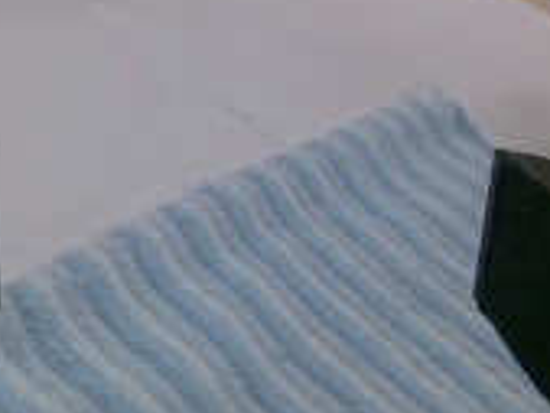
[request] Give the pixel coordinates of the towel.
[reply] 323,369
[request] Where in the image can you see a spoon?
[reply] Can't see any spoon
